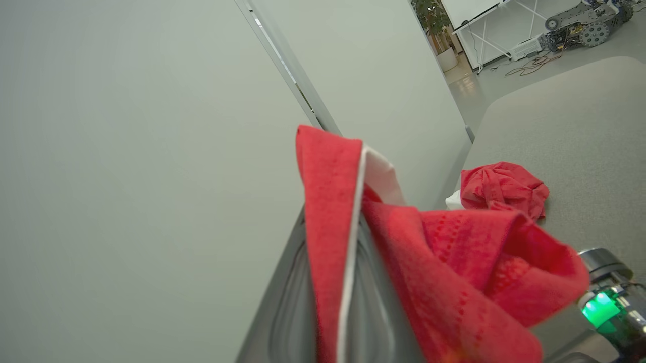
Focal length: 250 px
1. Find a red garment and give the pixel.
column 505, row 186
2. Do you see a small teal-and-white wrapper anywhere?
nope
